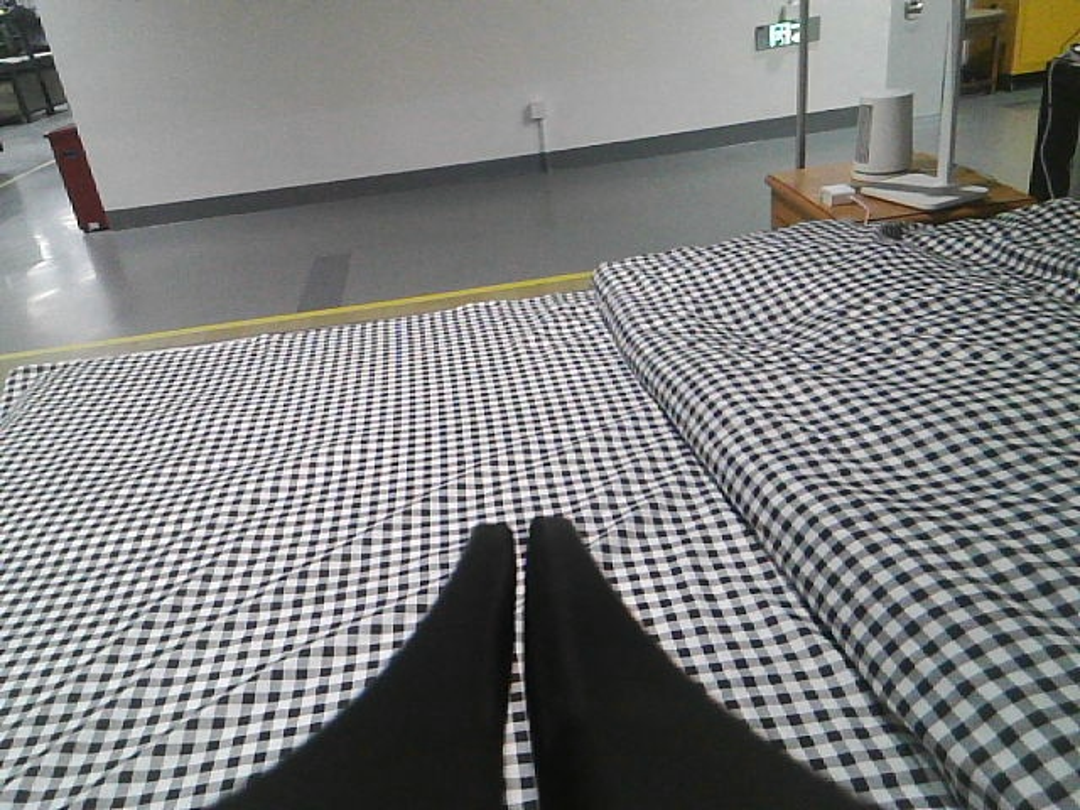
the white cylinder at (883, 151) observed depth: 190.1cm.
